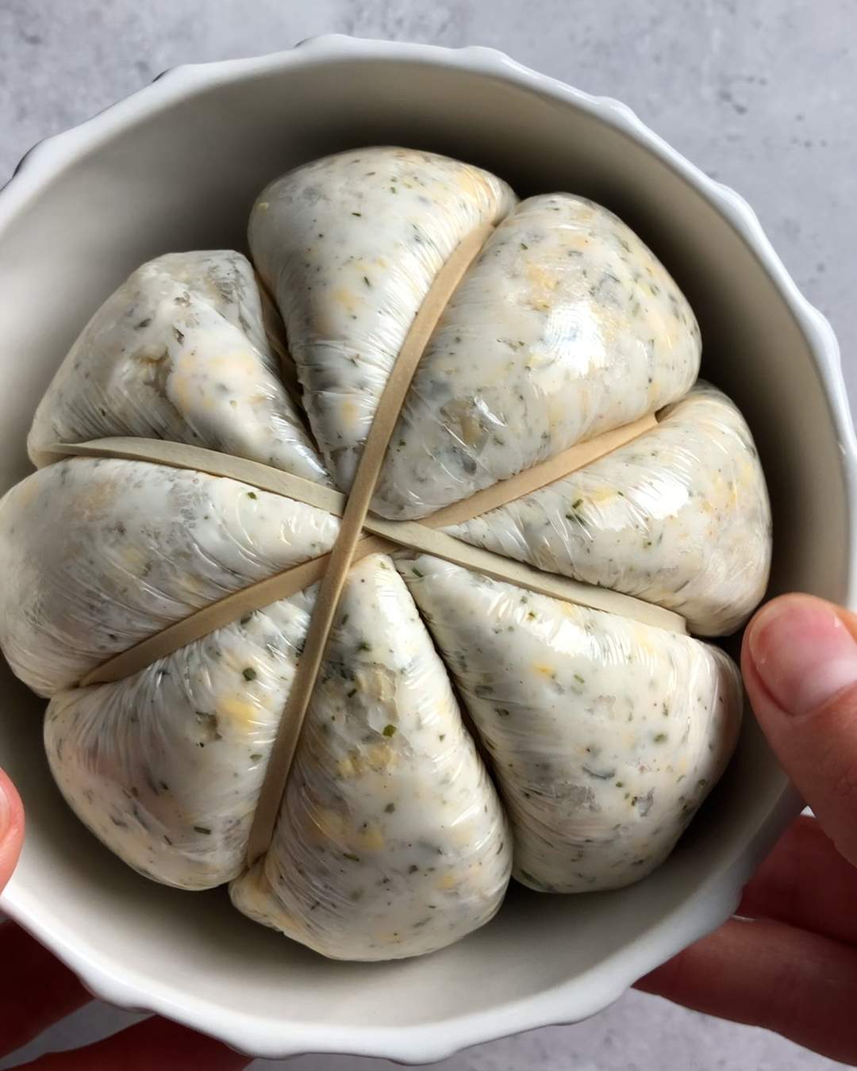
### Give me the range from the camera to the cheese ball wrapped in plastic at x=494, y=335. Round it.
24 cm

